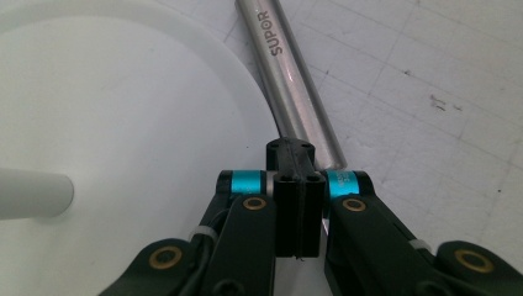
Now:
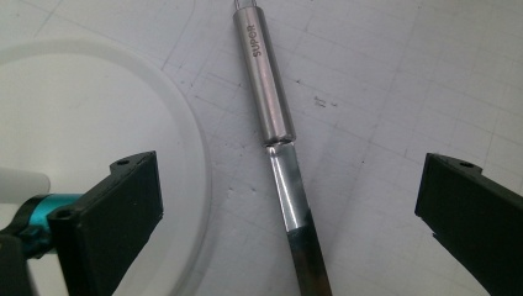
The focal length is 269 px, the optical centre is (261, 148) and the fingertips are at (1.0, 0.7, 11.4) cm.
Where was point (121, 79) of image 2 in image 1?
[171, 53]
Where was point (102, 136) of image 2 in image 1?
[145, 129]
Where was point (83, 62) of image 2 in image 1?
[121, 29]
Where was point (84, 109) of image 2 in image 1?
[122, 91]
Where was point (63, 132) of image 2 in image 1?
[94, 121]
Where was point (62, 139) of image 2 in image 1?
[92, 131]
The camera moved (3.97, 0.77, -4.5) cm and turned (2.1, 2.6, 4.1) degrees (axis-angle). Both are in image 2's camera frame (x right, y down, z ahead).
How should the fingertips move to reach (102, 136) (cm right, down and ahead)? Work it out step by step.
Match in image 1: (145, 129)
Lens distortion: small
Corrected for the turn = (145, 129) rotated by (-2.1, -2.6, -4.1) degrees = (130, 148)
Shift in x = 130 - 102 = 28 px
Pixels from centre = 130 - 261 = -131 px
Depth = (focal length * move right - pixels from centre * move ahead) / shift = (269 * 3.97 - (-131) * (-4.5)) / 28 = (1067.93 - 589.5) / 28 = 478.43 / 28 = 17.1 cm
Right of the camera = (x - centre x) * depth / focal length = (102 - 261) * 17.1 / 269 = -10.1 cm
Down from the camera = (y - centre y) * depth / focal length = (136 - 148) * 17.1 / 269 = -0.8 cm
From the fingertips = (right, down, depth) - fingertips = (-10.1, -0.8, 17.1) - (1.0, 0.7, 11.4) = (-11.1, -1.5, 5.7) cm
Between the fingers? no
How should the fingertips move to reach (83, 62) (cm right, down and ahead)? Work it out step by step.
Match in image 1: (121, 29)
Lens distortion: small, but the parallax is too slight for a reliable depth
Estimated depth: about 17.9 cm
Right of the camera: about -12.0 cm
Down from the camera: about -5.8 cm
From the fingertips = (right, down, depth) - fingertips = (-12.0, -5.8, 17.9) - (1.0, 0.7, 11.4) = (-13.0, -6.5, 6.5) cm
Between the fingers? no
